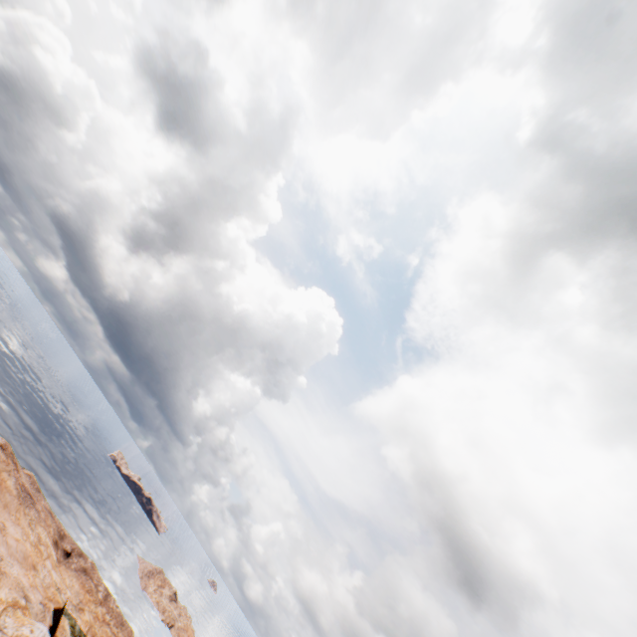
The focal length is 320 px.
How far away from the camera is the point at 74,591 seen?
115 feet

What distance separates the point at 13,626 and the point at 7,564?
496 centimetres

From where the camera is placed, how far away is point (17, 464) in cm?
3000

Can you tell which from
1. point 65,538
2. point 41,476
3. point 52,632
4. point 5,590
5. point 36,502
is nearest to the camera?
point 5,590

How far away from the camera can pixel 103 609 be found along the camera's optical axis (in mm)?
38719

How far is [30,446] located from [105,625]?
52714 millimetres

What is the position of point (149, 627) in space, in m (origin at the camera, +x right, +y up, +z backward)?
(-39.06, -71.56, -73.75)

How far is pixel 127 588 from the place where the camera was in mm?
75375

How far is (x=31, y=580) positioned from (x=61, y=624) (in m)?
8.84

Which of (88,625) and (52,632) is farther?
(88,625)

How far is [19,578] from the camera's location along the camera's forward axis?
2300cm

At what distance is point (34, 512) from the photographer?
30.6 m

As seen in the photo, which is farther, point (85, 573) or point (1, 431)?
point (1, 431)

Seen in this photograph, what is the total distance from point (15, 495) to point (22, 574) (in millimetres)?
7046

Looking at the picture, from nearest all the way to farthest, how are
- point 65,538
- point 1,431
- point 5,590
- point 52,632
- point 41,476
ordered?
point 5,590
point 52,632
point 65,538
point 1,431
point 41,476

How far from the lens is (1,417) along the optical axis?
66.5 m

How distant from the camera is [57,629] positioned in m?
27.4

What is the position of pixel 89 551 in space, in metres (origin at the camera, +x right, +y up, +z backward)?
(-48.53, -49.37, -67.38)

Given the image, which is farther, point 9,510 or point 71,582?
point 71,582

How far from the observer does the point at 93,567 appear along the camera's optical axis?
40.7 metres

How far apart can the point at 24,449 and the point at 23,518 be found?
55363 mm

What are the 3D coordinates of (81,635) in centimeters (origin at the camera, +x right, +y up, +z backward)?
(-2404, -3210, -3225)

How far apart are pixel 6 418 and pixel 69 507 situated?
2386 cm
